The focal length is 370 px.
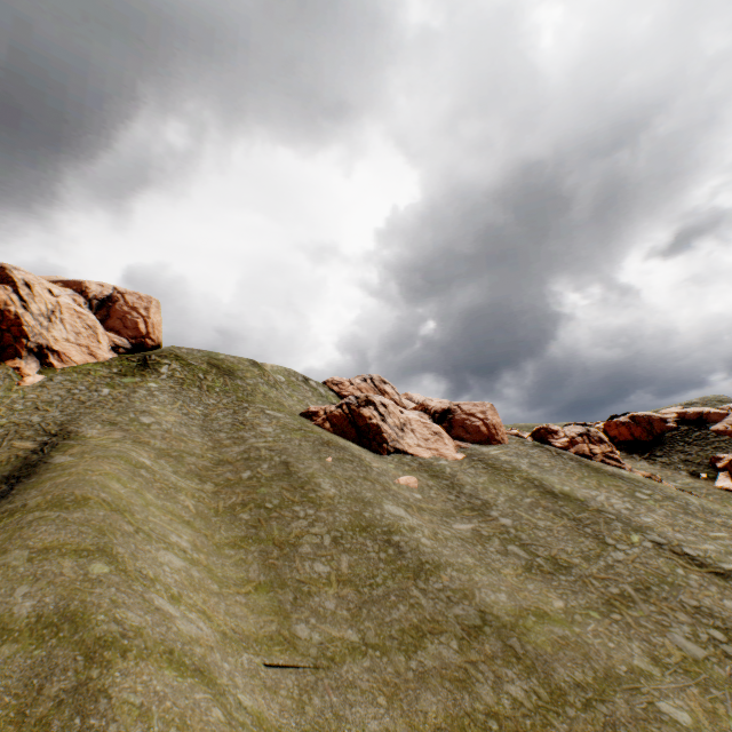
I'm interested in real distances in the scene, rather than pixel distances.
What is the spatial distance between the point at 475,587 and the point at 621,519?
1594 centimetres

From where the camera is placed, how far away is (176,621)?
11.4 metres

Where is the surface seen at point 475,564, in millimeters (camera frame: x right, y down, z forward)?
(6221, 11301, 20844)

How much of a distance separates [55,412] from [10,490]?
14899mm

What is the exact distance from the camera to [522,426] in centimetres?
7119

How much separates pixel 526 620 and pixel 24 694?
59.7ft

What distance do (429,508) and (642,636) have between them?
13119 mm

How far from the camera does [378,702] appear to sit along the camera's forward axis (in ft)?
40.7

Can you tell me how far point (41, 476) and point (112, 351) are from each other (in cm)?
3092

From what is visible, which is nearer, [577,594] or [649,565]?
[577,594]

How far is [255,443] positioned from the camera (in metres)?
32.0

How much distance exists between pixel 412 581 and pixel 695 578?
57.0ft

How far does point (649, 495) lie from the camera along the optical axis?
1262 inches

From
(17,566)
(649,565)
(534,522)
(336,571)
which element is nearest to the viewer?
(17,566)

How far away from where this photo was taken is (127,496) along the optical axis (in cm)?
1686

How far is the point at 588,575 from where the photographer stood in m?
21.5

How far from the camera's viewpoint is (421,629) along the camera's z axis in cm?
1566

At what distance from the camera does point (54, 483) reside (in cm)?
1633

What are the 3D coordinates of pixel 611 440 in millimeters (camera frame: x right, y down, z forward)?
(37349, 11405, 55719)

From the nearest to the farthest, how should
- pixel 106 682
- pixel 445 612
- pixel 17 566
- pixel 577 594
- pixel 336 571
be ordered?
pixel 106 682
pixel 17 566
pixel 445 612
pixel 336 571
pixel 577 594

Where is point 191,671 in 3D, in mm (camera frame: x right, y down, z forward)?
(-4754, 8340, 9977)

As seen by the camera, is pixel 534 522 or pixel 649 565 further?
pixel 534 522

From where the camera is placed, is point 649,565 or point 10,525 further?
point 649,565
